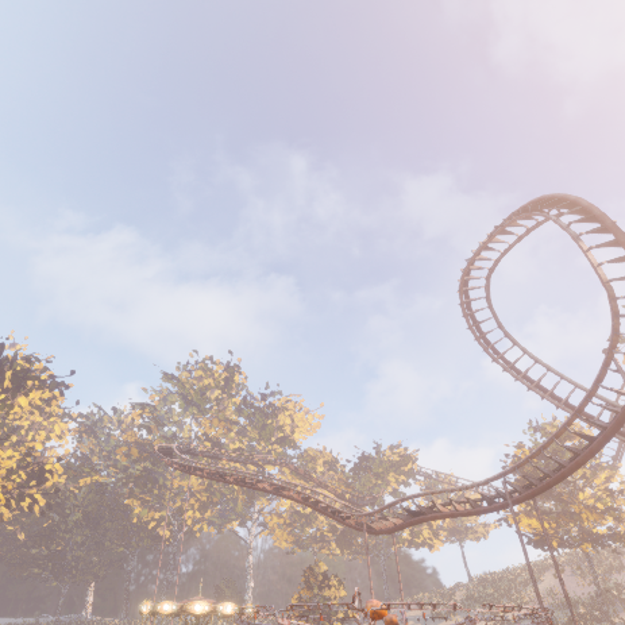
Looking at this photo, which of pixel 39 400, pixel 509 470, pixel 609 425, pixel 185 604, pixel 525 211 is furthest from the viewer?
pixel 39 400

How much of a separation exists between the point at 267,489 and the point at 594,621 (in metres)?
31.5

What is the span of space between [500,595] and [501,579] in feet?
23.1

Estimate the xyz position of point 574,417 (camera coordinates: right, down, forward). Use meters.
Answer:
(11.40, 4.54, 20.75)

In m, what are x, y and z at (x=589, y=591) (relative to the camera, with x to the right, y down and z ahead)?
(27.01, 27.48, 48.13)

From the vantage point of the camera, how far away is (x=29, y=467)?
45.7 meters

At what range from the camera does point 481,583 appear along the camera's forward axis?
62830 mm

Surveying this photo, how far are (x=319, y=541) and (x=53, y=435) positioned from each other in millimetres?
45464

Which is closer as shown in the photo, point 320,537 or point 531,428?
point 531,428

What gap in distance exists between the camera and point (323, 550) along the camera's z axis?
74.3m

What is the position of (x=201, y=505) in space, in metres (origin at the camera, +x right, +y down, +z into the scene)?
(-16.86, 28.32, 65.04)

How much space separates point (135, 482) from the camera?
6278 cm

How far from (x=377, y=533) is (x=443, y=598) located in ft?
141

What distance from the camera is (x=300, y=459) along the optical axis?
7527 centimetres

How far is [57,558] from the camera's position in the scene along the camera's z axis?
187 feet

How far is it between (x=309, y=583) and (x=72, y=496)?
43.7 meters

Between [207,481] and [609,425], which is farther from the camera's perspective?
[207,481]

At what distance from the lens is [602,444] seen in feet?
67.0

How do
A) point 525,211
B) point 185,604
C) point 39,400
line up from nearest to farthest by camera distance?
point 525,211, point 185,604, point 39,400

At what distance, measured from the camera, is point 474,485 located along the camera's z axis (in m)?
23.9

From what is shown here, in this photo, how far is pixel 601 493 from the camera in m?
41.9

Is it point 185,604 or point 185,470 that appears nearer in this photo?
point 185,604

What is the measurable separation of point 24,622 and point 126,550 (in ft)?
56.8
